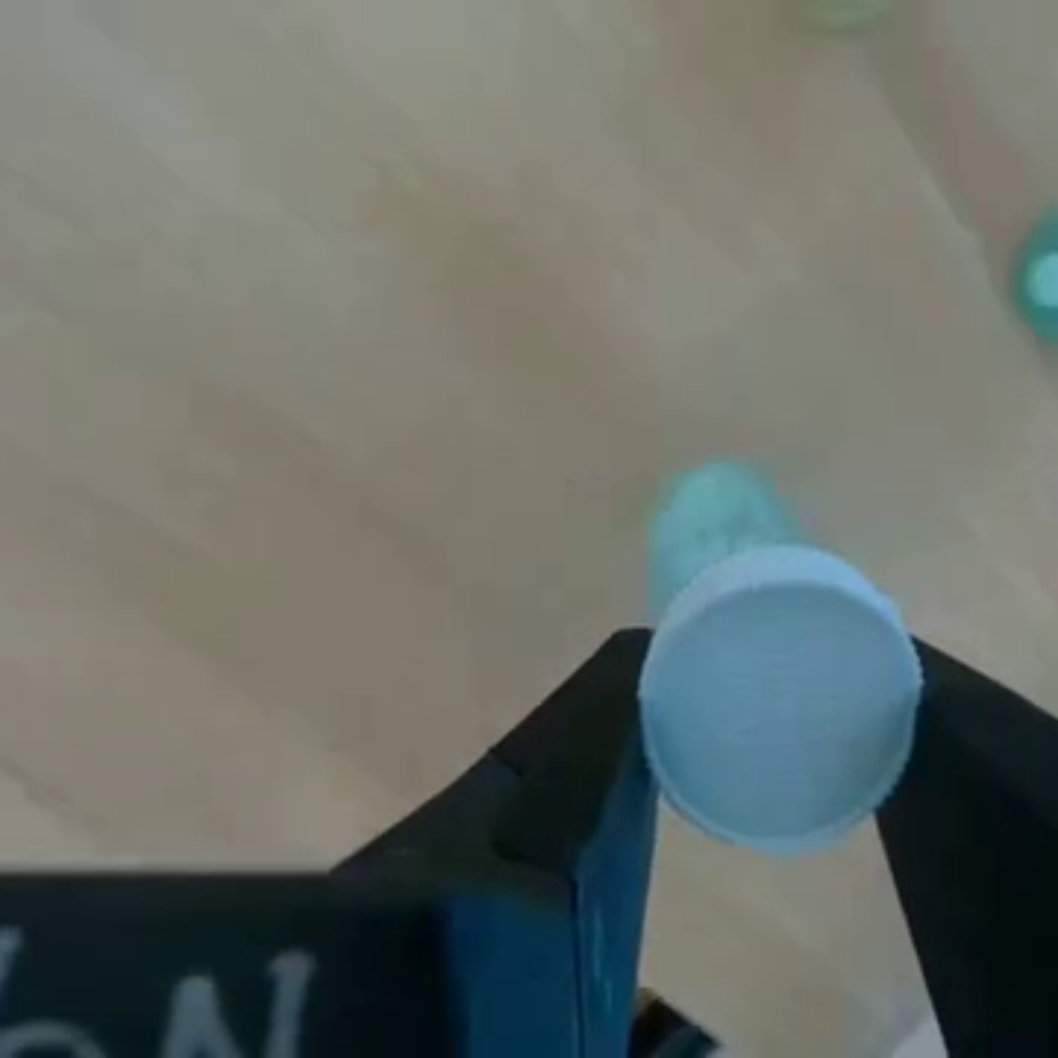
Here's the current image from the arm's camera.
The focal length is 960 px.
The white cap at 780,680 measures 2.6 cm across.
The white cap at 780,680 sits 8.5 cm from the camera.
